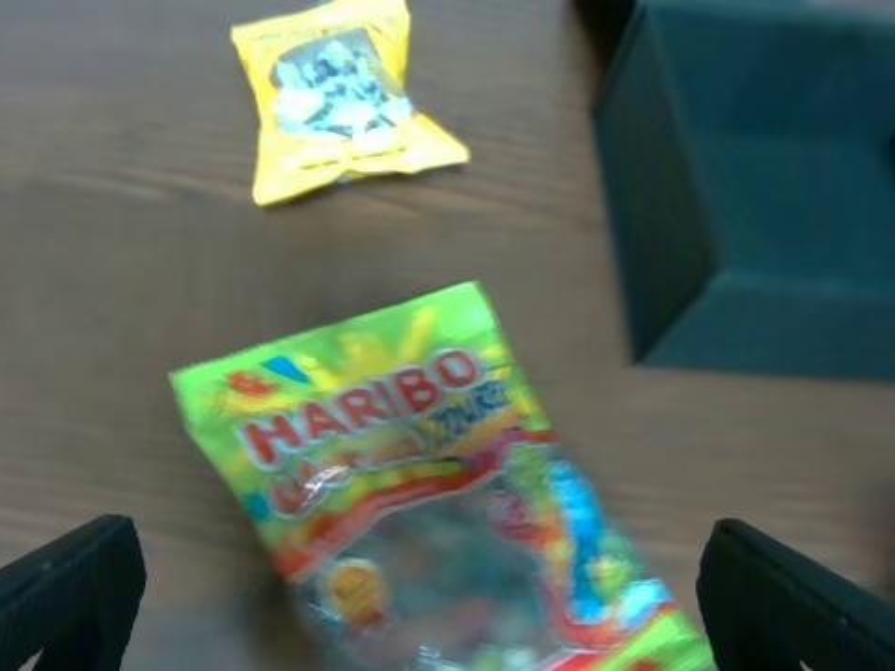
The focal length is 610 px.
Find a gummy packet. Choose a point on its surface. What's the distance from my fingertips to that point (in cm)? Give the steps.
Where the fingertips would meet: pixel (410, 550), depth ≈ 9.5 cm
Gummy packet: pixel (459, 565), depth ≈ 21.5 cm
Forward = object depth - fingertip depth = 21.5 - 9.5 = 12.0 cm
Right of the fingertips ≈ 1.6 cm
Down from the fingertips ≈ 4.8 cm
Total distance = √(forward² + right² + down²) = √(12.0² + 1.6² + 4.8²) = 13.0 cm
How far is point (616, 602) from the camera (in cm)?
21.7
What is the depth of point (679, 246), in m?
0.263
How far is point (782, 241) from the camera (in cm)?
34.6
